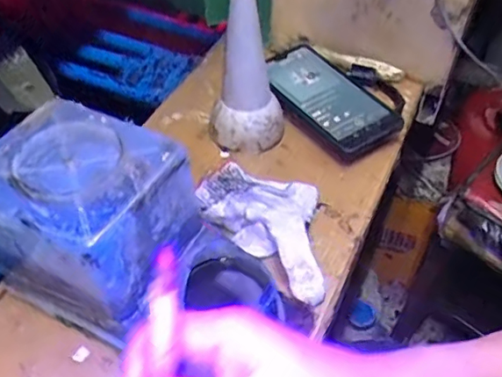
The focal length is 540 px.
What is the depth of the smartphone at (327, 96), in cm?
53.4
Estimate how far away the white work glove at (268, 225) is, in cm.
44.4
